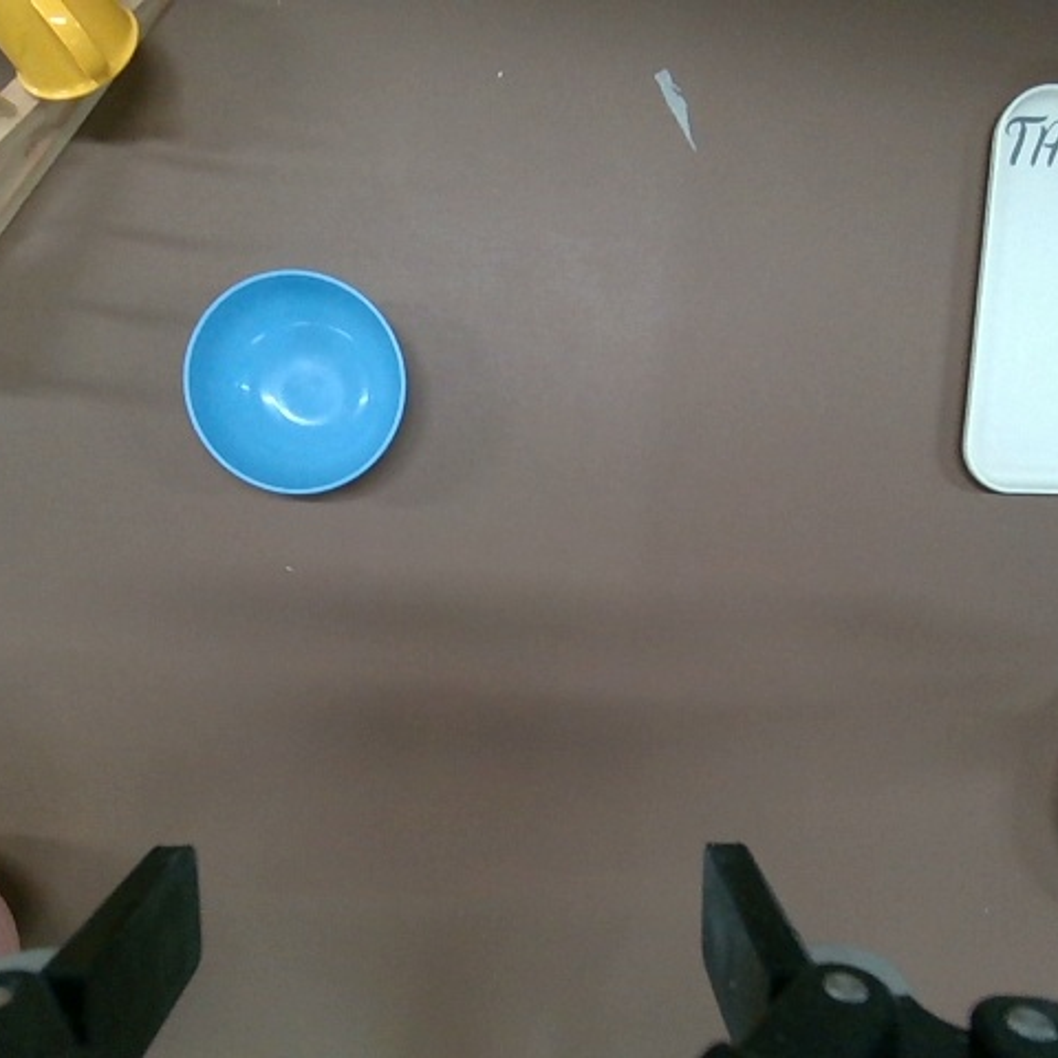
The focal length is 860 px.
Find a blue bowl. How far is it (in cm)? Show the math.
Pixel: (292, 373)
Endpoints: (184, 382), (404, 382)
Apparent size = 404 - 184 = 220 px
Physical size ≈ 13.4 cm
Depth = focal length · physical size / apparent size = 860 · 13.4 / 220 = 52.4 cm
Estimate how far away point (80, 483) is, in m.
0.57
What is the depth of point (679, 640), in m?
0.59
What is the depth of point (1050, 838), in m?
0.62
